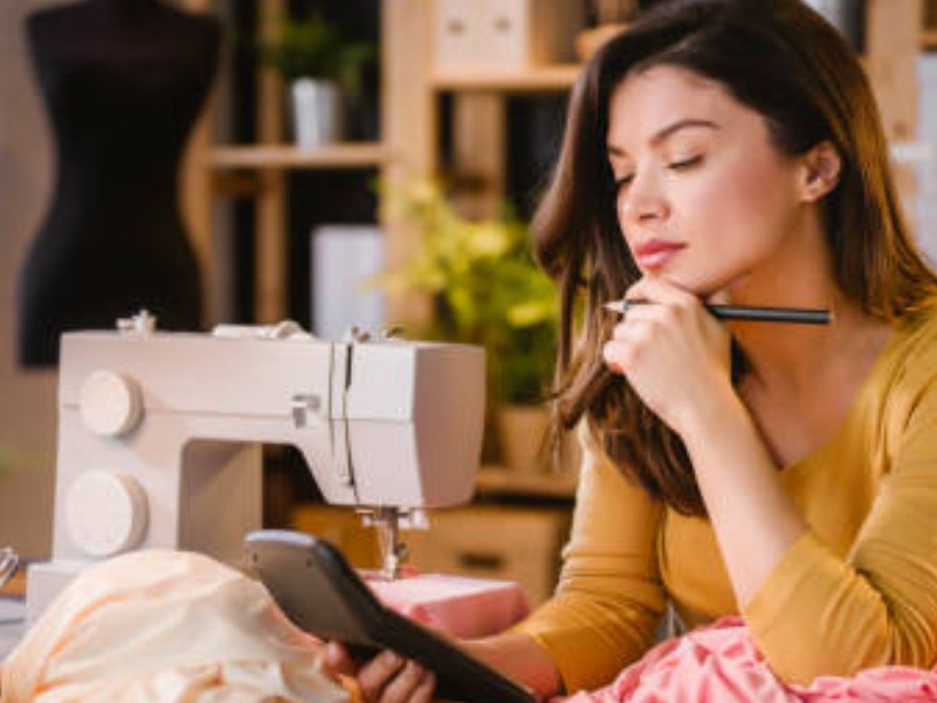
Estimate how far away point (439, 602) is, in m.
1.804
